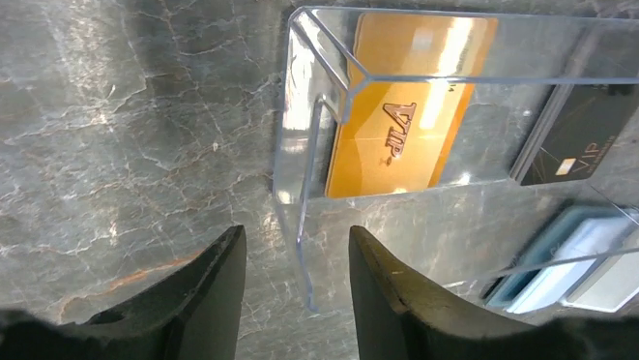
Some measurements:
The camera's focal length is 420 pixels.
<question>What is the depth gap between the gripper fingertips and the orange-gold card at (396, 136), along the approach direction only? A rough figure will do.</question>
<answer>6 cm</answer>
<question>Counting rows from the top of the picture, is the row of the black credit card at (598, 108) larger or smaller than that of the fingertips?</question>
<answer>smaller</answer>
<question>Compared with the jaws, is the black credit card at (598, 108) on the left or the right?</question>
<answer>right</answer>
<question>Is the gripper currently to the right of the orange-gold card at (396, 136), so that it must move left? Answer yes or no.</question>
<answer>no</answer>
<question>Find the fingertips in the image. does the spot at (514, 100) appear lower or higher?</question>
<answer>higher</answer>
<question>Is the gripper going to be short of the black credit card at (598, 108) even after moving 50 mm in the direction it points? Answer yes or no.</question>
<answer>yes</answer>
